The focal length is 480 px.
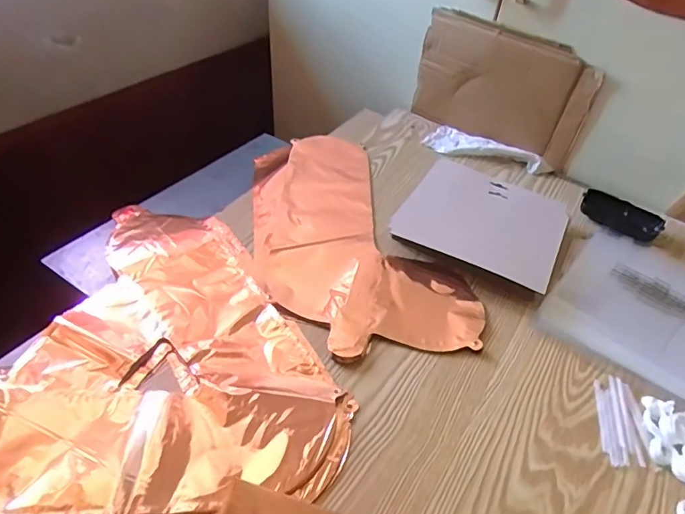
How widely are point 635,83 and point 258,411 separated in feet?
2.134

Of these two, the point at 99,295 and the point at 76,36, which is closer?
the point at 99,295

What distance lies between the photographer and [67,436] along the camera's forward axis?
1.336ft

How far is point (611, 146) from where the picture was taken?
717 mm

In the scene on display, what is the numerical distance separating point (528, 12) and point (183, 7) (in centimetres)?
79.8

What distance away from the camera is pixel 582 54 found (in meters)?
0.675

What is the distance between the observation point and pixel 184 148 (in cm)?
106.1

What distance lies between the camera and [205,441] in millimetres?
418

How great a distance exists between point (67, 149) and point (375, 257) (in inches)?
21.09

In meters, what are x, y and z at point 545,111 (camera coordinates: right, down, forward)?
(0.318, -0.227, 0.743)

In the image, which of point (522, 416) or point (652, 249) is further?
point (652, 249)

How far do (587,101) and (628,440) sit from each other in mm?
489

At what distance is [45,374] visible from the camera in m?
0.443

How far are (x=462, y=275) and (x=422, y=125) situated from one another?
368mm

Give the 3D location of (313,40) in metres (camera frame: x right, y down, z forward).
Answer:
(-0.065, -0.485, 1.086)

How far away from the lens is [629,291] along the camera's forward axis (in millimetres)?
588

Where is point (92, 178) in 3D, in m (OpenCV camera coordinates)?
(-0.423, -0.133, 0.832)

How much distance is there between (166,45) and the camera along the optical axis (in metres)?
1.149

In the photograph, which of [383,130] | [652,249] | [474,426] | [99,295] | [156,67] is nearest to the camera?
[474,426]

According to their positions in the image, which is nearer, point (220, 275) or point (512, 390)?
point (512, 390)

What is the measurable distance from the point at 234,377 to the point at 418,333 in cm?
19.5

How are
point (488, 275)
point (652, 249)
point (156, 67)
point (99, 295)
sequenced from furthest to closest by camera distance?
1. point (156, 67)
2. point (652, 249)
3. point (488, 275)
4. point (99, 295)

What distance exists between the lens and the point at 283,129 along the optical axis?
3.870 feet
